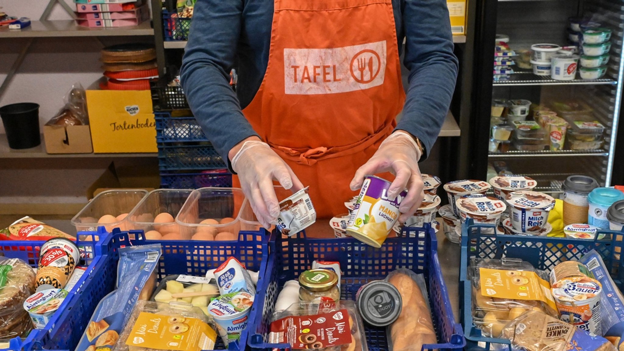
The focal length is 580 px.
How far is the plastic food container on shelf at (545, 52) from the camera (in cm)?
315.0
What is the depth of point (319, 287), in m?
1.204
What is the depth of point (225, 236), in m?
1.525
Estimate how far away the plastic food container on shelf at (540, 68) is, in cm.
317.6
